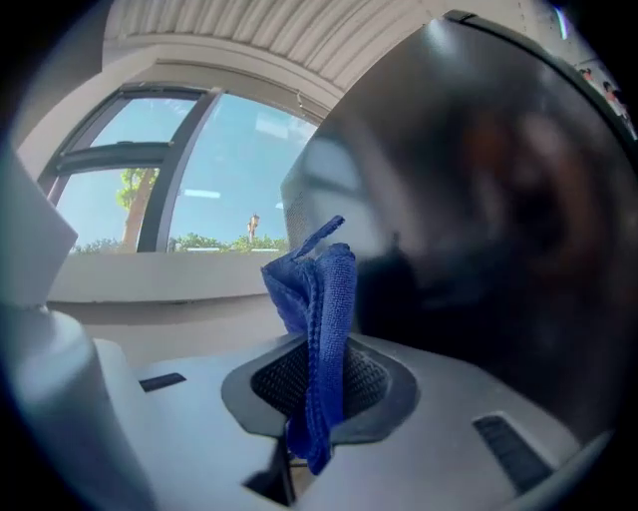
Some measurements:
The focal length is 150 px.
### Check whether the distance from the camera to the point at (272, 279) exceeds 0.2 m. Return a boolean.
False

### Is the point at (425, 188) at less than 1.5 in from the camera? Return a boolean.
False

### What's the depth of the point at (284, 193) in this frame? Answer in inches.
9.9 in

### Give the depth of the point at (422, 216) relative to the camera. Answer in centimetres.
8.6 cm

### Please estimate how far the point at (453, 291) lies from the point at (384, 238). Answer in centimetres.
6.0 cm

